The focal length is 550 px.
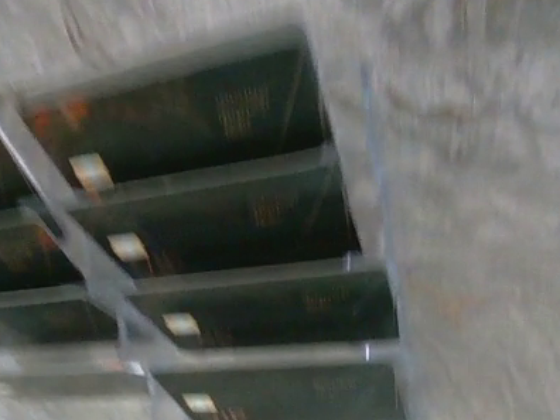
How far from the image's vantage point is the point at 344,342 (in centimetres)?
19.3

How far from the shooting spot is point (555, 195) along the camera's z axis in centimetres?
21.8

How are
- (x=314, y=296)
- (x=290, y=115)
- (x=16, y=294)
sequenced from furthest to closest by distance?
(x=16, y=294) → (x=314, y=296) → (x=290, y=115)

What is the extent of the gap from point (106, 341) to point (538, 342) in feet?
0.54

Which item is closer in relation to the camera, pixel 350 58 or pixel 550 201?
pixel 550 201

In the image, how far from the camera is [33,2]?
328 mm

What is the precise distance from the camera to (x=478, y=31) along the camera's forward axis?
0.800 feet

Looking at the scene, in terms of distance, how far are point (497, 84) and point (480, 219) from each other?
5.6cm

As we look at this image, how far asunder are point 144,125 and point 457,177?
132mm

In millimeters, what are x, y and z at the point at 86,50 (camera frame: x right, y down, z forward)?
(-108, -90, 305)

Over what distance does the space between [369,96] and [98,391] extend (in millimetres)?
184

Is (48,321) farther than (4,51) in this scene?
No

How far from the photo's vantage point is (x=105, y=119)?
0.508 feet

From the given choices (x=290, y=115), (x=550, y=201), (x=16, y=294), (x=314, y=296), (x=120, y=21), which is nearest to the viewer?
(x=290, y=115)

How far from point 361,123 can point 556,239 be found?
0.291ft

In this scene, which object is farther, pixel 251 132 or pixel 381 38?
pixel 381 38

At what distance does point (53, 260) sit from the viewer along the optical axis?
18.5 centimetres

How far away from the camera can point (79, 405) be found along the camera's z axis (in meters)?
0.25

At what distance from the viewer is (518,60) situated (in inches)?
9.29

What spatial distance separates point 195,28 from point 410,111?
4.67 inches

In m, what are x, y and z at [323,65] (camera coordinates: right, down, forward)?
(0.019, -0.065, 0.260)

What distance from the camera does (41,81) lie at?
0.31 meters

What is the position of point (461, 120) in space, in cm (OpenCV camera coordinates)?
(7.3, -3.6, 23.6)
